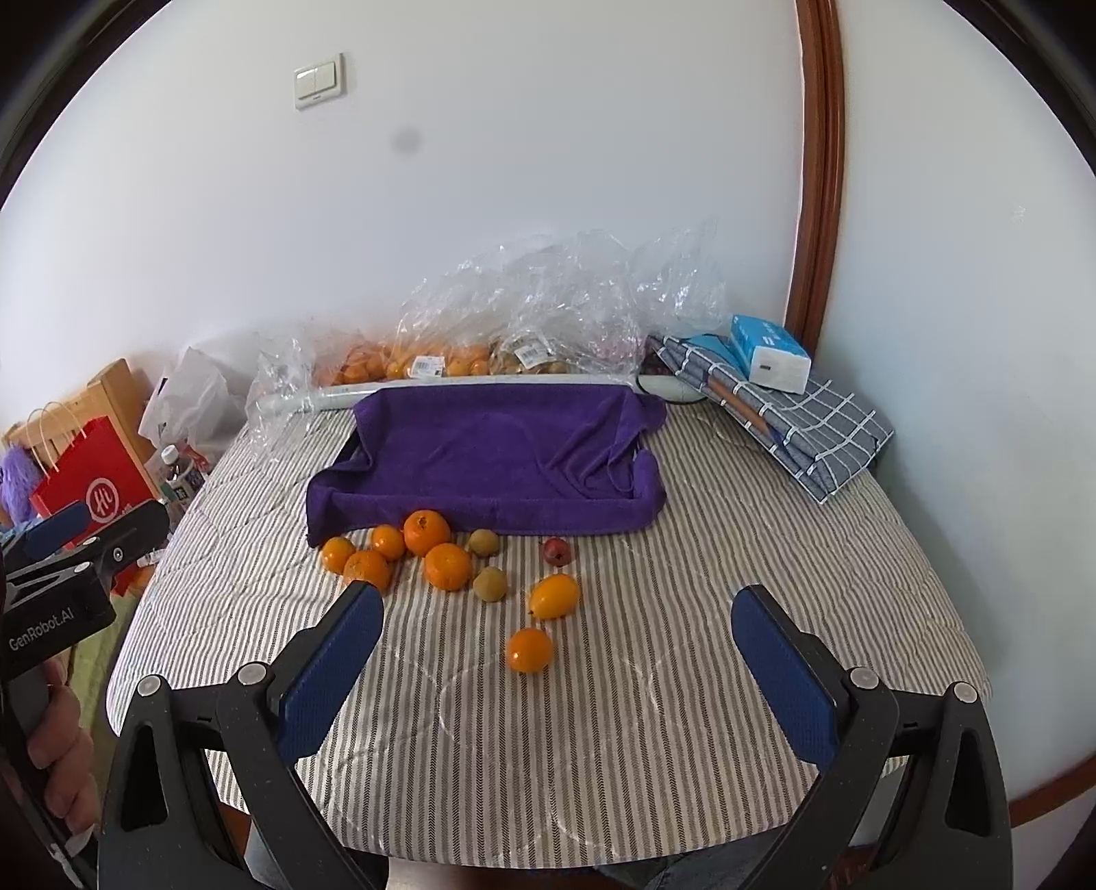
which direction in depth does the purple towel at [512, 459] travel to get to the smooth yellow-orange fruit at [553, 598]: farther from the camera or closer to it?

closer

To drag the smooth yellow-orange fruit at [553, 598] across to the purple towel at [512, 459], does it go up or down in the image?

up

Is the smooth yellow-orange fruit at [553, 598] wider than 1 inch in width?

yes

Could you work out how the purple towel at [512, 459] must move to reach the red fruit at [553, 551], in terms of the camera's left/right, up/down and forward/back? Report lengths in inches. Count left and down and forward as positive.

-1.8, 3.1, -4.4

